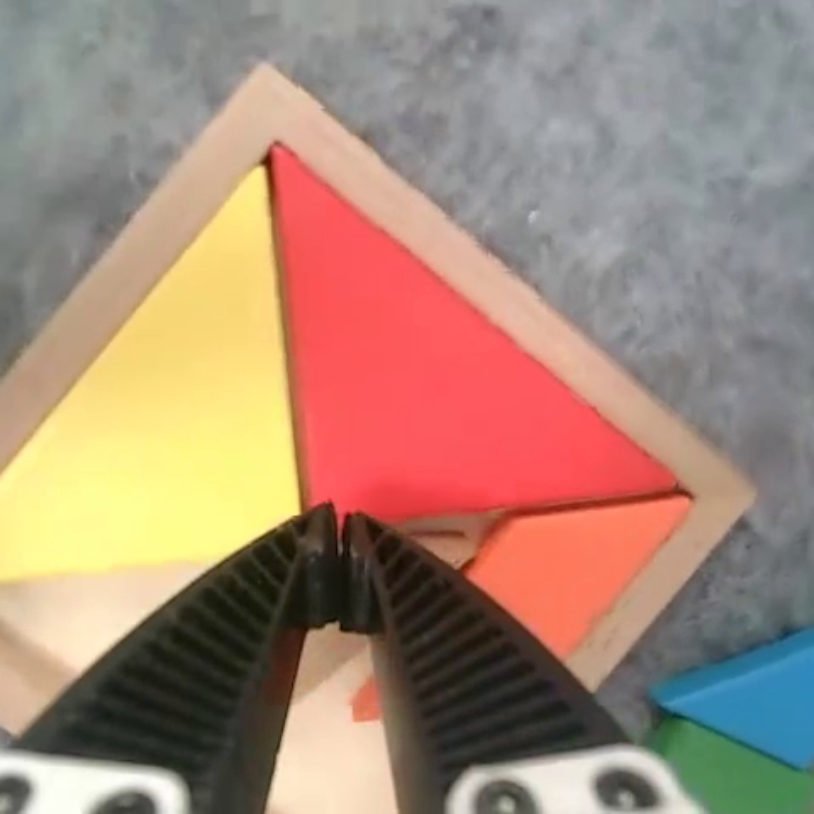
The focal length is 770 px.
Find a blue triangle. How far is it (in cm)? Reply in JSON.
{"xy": [777, 696], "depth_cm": 15.4}
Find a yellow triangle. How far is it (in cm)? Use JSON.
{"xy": [163, 462], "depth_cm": 13.6}
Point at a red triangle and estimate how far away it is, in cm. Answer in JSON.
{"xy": [431, 419], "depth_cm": 13.9}
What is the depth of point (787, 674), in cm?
15.4
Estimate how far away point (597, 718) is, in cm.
8.3
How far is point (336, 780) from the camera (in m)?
0.152
